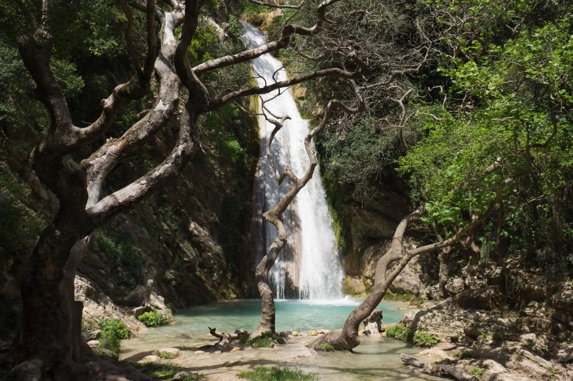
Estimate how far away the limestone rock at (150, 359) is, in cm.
725.0
